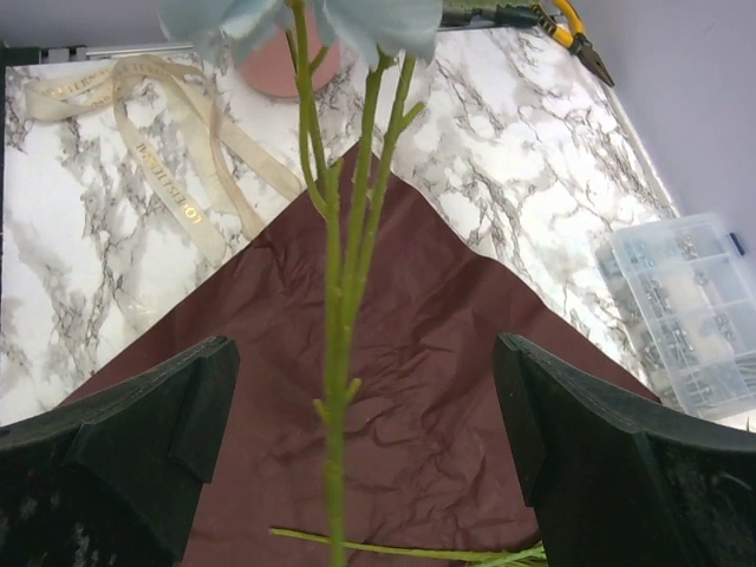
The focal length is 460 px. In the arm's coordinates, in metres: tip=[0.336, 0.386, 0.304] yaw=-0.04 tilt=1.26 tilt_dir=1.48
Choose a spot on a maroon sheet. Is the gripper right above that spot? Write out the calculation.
Maroon sheet: pixel (431, 478)
Going straight down, the gripper lands at: (327, 431)
Error right in the image ~ 0.093 m
Error up in the image ~ -0.040 m
Image right, in the arm's axes = (cos(yaw), sin(yaw)) = (cos(-0.04), sin(-0.04)) = (0.999, -0.040)
Image up, in the arm's axes = (-sin(yaw), cos(yaw)) = (0.040, 0.999)
Move = error right * image right + error up * image up = 0.093 * (0.999, -0.040) + (-0.040) * (0.040, 0.999) = (0.091, -0.044) m
Target = tip + move = (0.336, 0.386) + (0.091, -0.044) = (0.427, 0.342) m
Distance to move = sqrt(0.091**2 + (-0.044)**2) = 0.101 m
Lined up (within 0.02 m)? 0.101 >= 0.02, so no
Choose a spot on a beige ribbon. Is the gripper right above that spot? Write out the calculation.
Beige ribbon: pixel (206, 126)
Going straight down, the gripper lands at: (327, 431)
Error right in the image ~ -0.144 m
Error up in the image ~ 0.319 m
Image right, in the arm's axes = (cos(yaw), sin(yaw)) = (cos(-0.04), sin(-0.04)) = (0.999, -0.040)
Image up, in the arm's axes = (-sin(yaw), cos(yaw)) = (0.040, 0.999)
Move = error right * image right + error up * image up = -0.144 * (0.999, -0.040) + 0.319 * (0.040, 0.999) = (-0.131, 0.324) m
Target = tip + move = (0.336, 0.386) + (-0.131, 0.324) = (0.205, 0.710) m
Distance to move = sqrt((-0.131)**2 + 0.324**2) = 0.349 m
Lined up (within 0.02 m)? 0.349 >= 0.02, so no
